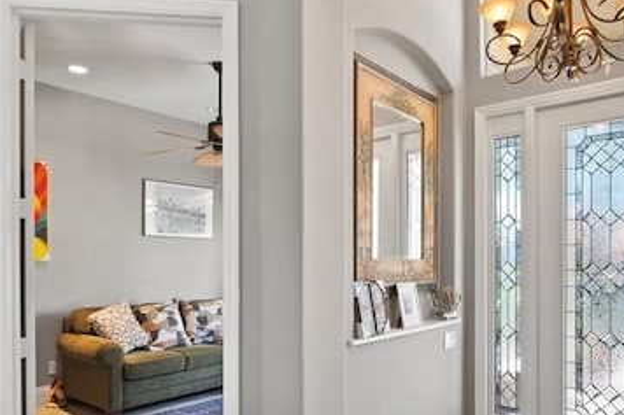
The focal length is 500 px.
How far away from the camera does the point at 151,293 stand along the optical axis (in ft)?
18.4

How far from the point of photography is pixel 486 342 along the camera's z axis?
134 inches

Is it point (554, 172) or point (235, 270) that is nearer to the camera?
point (235, 270)

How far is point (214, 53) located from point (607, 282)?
3363 mm

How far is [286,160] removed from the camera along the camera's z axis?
2148 mm

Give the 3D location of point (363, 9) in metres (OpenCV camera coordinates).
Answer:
(0.28, -1.04, 2.80)

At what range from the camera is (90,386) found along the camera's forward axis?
426cm

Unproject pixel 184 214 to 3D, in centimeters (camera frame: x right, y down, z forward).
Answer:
(-151, 12, 606)

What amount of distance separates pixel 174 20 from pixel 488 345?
9.18 ft

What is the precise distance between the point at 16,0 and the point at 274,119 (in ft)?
3.80

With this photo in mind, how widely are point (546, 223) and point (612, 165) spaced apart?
51 centimetres

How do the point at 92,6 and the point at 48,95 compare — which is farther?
the point at 48,95

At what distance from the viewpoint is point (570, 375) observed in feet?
9.98

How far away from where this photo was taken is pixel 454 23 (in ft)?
12.0

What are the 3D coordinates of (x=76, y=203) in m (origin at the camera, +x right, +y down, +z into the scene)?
(-2.34, 0.00, 5.10)

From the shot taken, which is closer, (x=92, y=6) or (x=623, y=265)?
(x=92, y=6)

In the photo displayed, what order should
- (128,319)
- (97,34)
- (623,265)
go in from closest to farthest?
(623,265), (97,34), (128,319)

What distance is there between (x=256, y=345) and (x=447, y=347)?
166 centimetres

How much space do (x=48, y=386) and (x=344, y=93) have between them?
4137mm

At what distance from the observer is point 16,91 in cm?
226

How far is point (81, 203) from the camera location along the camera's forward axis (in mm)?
5137

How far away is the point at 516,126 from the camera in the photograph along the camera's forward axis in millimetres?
3455

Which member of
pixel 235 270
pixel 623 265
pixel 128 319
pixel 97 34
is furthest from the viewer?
pixel 128 319
